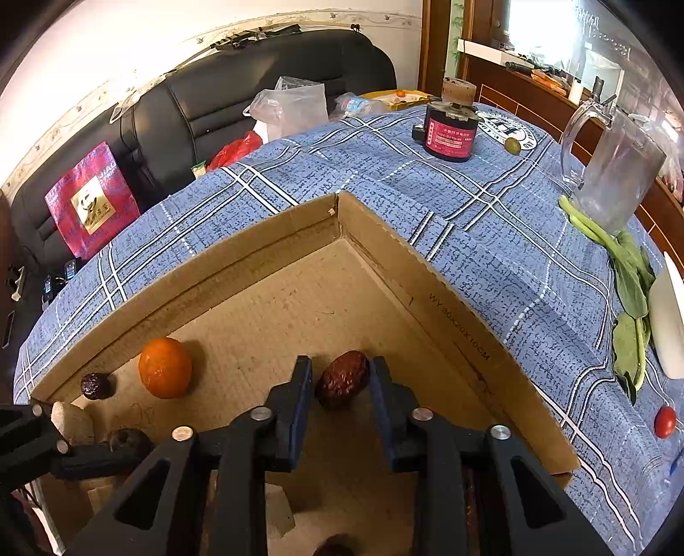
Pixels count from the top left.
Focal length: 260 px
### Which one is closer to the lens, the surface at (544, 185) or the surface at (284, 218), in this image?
The surface at (284, 218).

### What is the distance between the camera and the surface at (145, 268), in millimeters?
Approximately 171 mm.

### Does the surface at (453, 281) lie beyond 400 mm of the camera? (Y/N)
N.

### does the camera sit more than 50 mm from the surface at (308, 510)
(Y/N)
Y.

